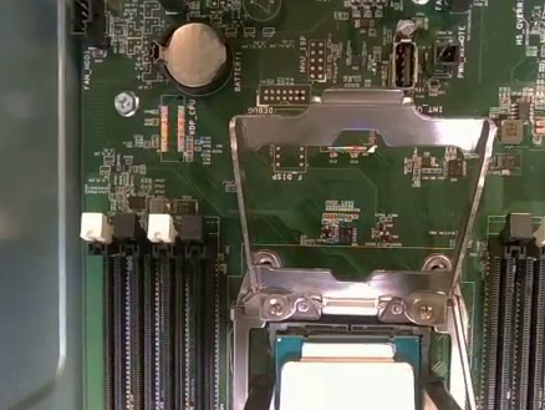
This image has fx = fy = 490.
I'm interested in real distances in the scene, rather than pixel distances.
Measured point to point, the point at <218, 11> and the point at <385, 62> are six centimetres apart.
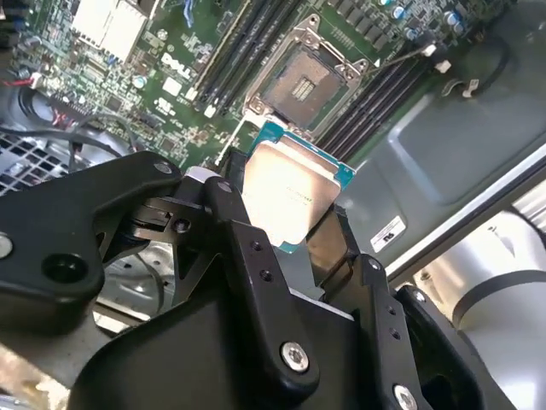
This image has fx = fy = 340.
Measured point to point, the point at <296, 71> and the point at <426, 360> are twenty-five centimetres apart.
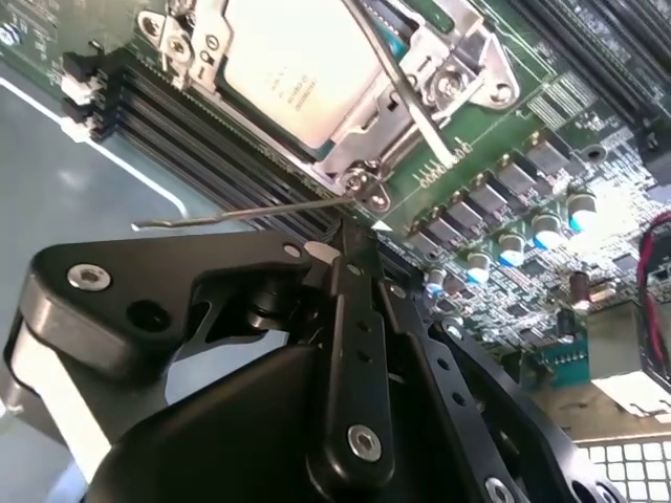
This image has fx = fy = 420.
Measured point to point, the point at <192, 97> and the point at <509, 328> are sixteen centimetres apart.
